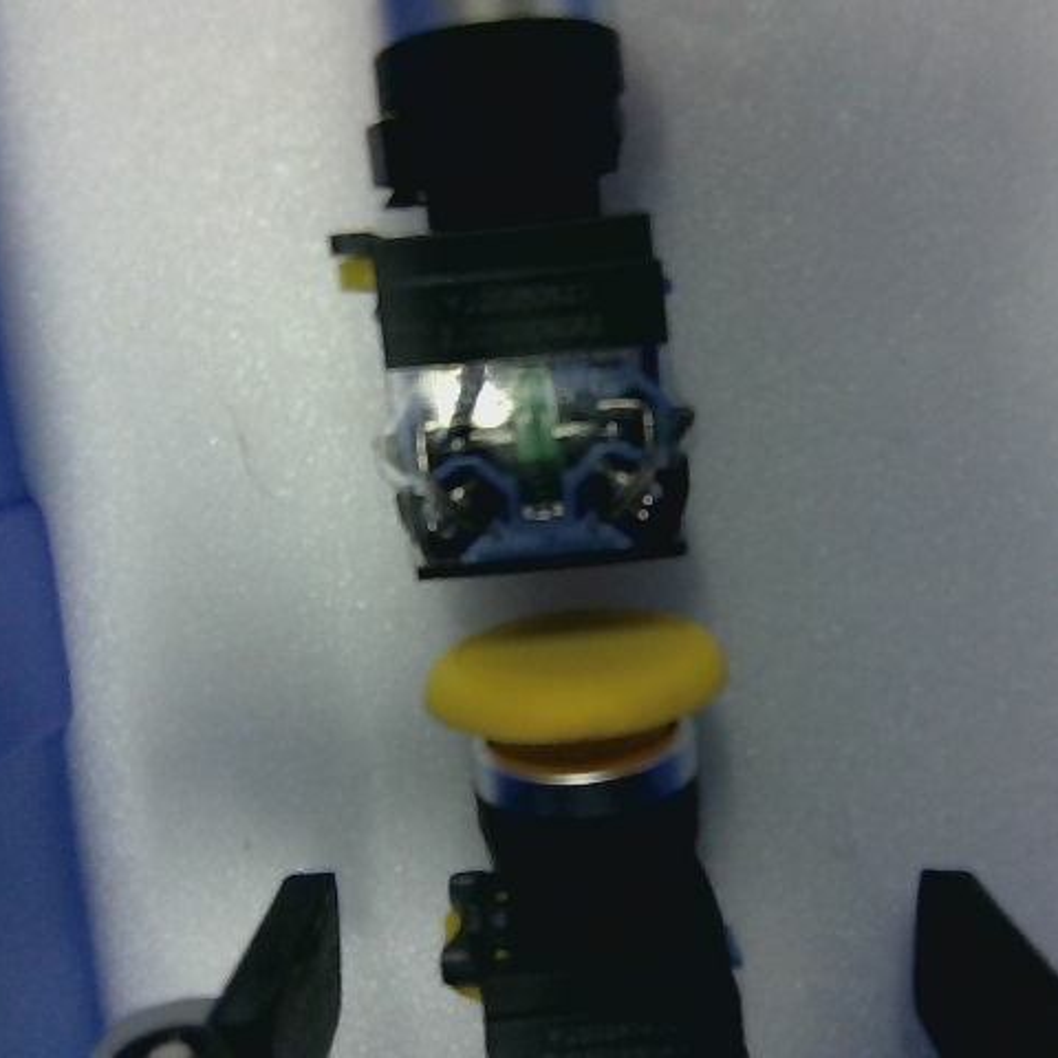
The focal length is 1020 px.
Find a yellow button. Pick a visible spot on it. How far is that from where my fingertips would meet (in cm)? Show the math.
Where the fingertips would meet: pixel (638, 899), depth ≈ 16.0 cm
Yellow button: pixel (589, 673), depth ≈ 12.4 cm
Ahead = object depth - fingertip depth = 12.4 - 16.0 = -3.6 cm
Right of the fingertips ≈ -0.9 cm
Down from the fingertips ≈ -4.0 cm
Straight-line distance = √(ahead² + right² + down²) = √((-3.6)² + (-0.9)² + (-4.0)²) = 5.5 cm
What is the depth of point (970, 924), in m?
0.13
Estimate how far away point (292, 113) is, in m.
0.14
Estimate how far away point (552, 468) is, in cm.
12.0
